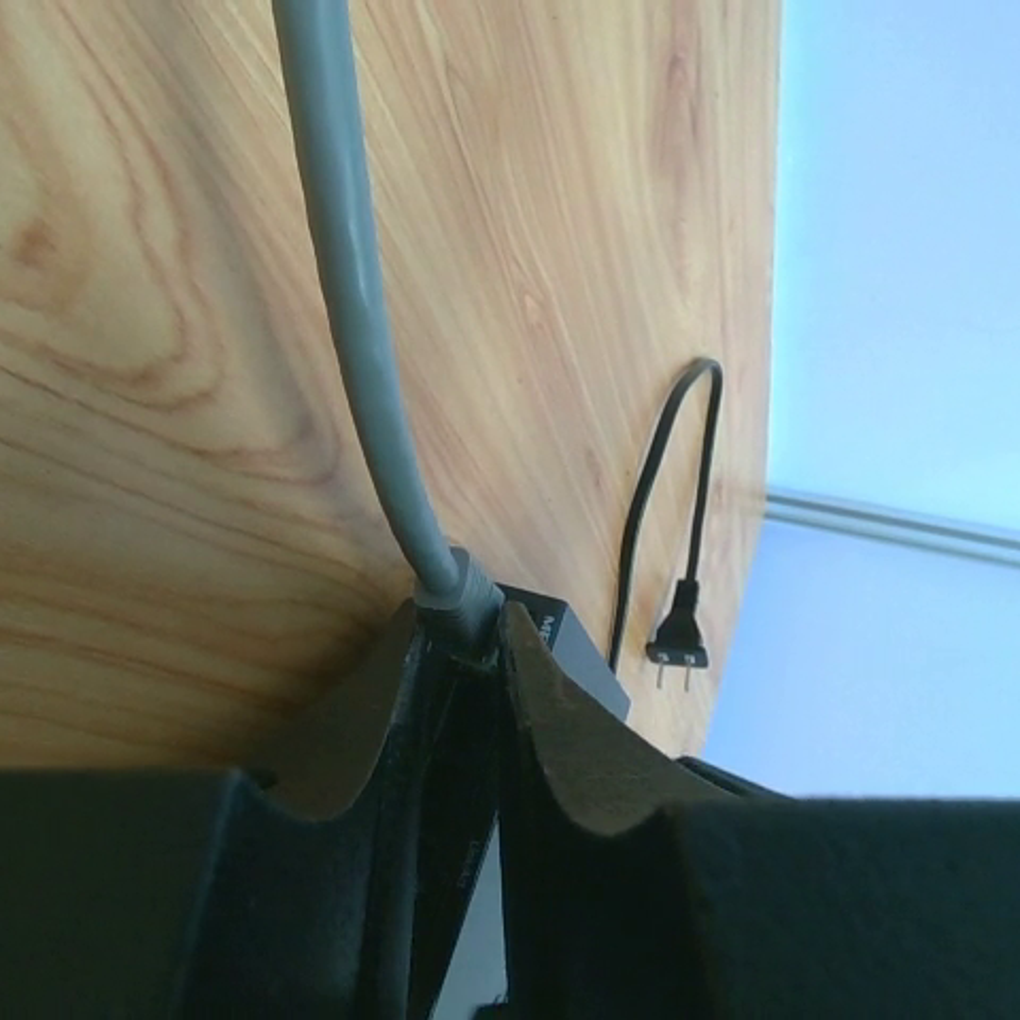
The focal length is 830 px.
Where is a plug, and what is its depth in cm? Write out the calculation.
Position in the image: (678, 647)
Edge pixels: (677, 587), (677, 664)
Size in the image = 664 - 587 = 77 px
True size ~ 3.8 cm
Depth = focal length * true size / size in the image = 830 * 3.8 / 77 = 41.0 cm
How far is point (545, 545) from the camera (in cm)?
22.1
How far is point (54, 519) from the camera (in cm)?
8.0
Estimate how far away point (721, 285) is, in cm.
37.4
